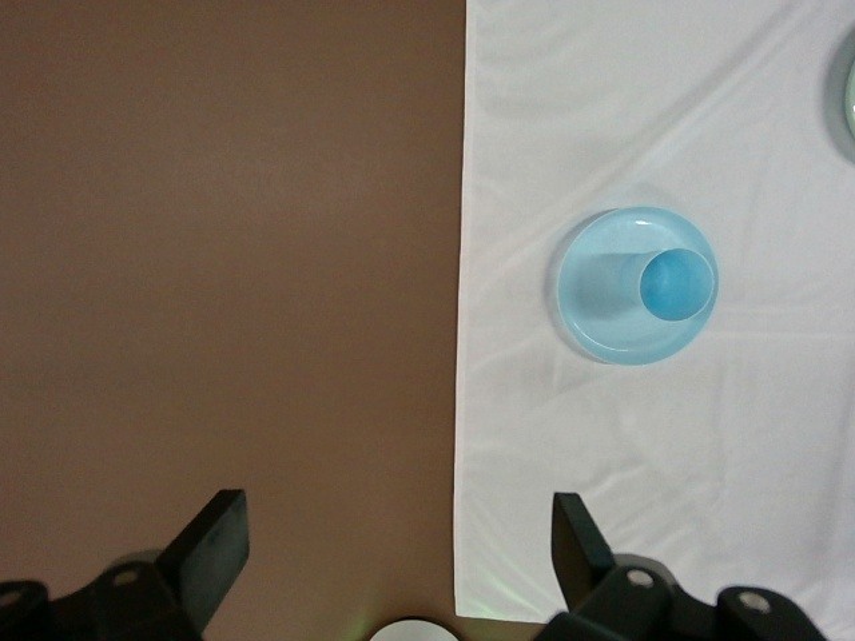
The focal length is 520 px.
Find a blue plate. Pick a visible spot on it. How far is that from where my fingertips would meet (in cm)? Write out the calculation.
Where the fingertips would meet: pixel (399, 521), depth ≈ 16.4 cm
Blue plate: pixel (624, 337), depth ≈ 61.4 cm
Ahead = object depth − fingertip depth = 61.4 − 16.4 = 45.0 cm
Right of the fingertips ≈ 24.0 cm
Down from the fingertips ≈ -4.9 cm
Total distance = √(ahead² + right² + down²) = √(45.0² + 24.0² + (-4.9)²) = 51.2 cm
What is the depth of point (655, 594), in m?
0.100
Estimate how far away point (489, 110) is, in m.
0.575
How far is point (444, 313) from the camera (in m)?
0.621
